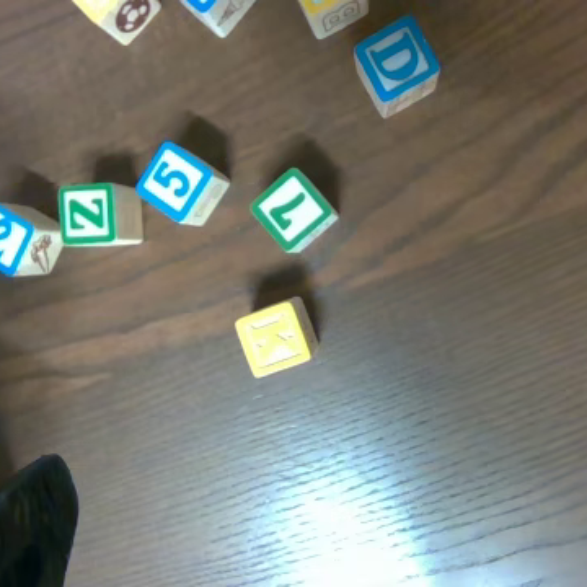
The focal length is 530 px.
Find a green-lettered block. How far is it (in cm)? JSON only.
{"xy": [292, 211], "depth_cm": 25.1}
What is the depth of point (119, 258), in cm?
29.6
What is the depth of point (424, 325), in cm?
27.9
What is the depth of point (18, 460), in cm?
31.2
